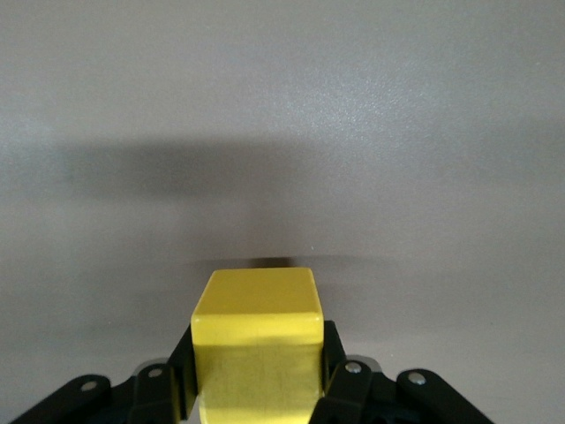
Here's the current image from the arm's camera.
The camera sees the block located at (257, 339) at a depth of 12.7 centimeters.
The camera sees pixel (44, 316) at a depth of 18.7 centimeters.
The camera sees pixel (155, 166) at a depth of 17.1 centimeters.
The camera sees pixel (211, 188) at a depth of 17.4 centimeters.
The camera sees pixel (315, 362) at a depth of 12.9 centimeters.
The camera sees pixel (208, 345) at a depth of 12.7 centimeters.
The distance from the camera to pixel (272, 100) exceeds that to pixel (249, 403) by 3.4 centimeters.
